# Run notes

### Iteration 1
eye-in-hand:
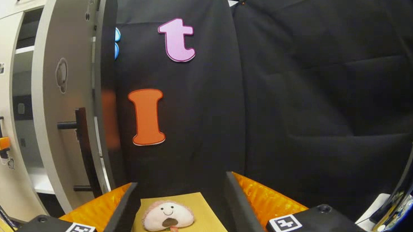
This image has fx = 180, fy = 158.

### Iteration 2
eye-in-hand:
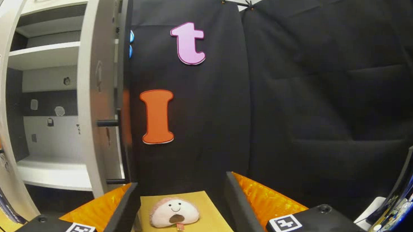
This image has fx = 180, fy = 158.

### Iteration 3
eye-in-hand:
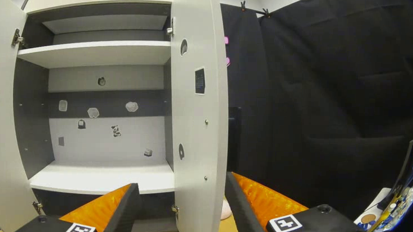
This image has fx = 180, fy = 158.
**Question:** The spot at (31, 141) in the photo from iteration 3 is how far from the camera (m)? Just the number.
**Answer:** 0.379

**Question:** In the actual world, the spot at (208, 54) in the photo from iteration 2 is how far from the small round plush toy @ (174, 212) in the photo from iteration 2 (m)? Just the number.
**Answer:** 0.908

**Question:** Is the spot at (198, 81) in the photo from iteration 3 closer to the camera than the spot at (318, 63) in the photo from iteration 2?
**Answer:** Yes.

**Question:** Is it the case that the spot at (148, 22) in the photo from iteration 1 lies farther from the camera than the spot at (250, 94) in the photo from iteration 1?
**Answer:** No.

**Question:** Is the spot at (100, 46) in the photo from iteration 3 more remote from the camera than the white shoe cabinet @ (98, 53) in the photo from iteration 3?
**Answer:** No.

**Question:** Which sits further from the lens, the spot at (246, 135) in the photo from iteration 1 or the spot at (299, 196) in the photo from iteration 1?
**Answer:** spot at (246, 135) in the photo from iteration 1

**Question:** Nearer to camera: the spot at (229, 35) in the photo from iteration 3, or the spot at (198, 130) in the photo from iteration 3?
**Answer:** spot at (198, 130) in the photo from iteration 3

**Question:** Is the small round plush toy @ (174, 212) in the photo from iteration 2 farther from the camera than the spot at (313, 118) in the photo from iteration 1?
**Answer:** No.

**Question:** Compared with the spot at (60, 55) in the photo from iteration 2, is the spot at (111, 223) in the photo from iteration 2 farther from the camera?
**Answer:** No.

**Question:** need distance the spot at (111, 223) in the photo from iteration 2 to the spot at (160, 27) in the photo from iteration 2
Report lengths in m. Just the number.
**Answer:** 1.008

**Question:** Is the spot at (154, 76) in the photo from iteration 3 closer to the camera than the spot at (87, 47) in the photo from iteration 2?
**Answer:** No.

